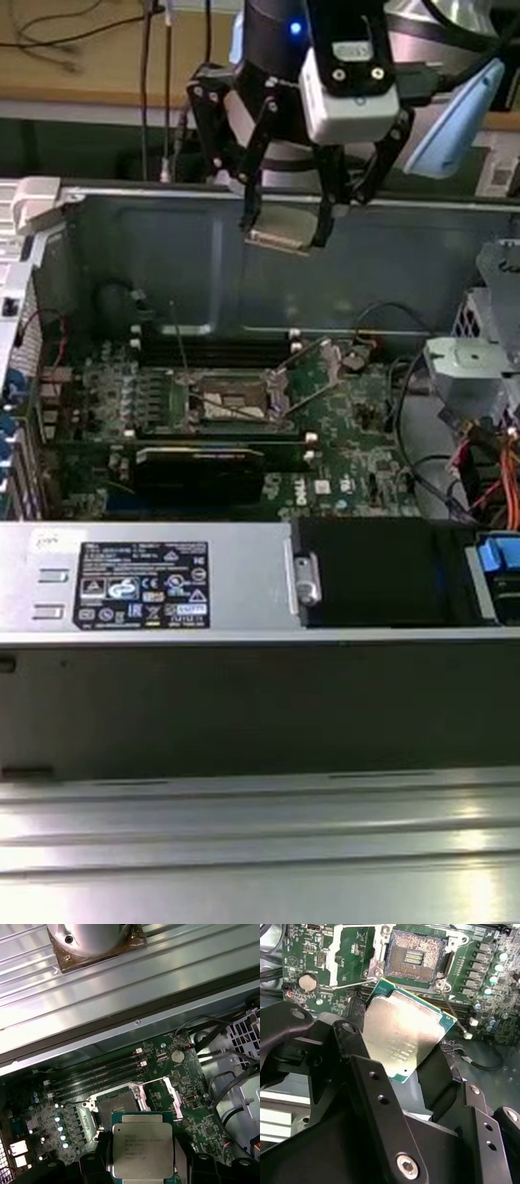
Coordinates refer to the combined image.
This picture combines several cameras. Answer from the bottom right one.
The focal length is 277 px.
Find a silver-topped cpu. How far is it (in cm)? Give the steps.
Position in the image: (403, 1038)
Opposite edges: (364, 1014), (430, 1052)
Span in the image = √((430 - 364)² + (1052 - 1014)²) = 76 px
Real span ≈ 4.0 cm
Distance = focal length · real span / span in the image = 277 · 4.0 / 76 = 14.6 cm
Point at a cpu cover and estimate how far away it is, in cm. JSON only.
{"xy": [352, 952], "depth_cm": 30.1}
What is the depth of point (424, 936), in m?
0.287
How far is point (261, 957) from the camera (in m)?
0.321
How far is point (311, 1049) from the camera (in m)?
0.108
